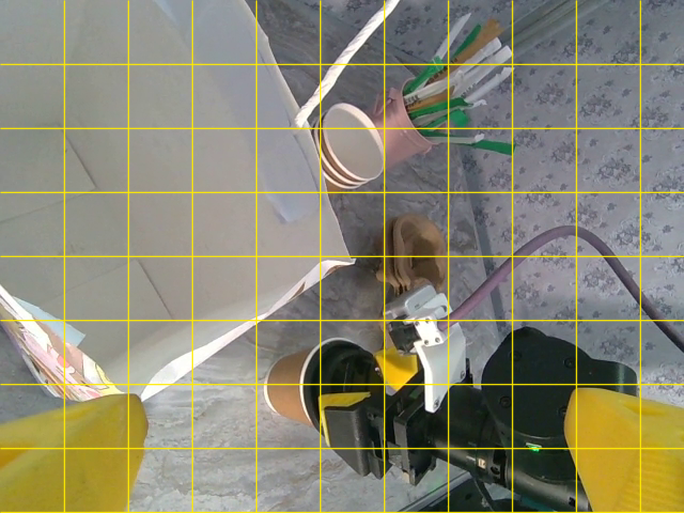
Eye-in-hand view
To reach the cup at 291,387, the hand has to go left.
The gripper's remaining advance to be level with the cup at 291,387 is 22.4 cm.
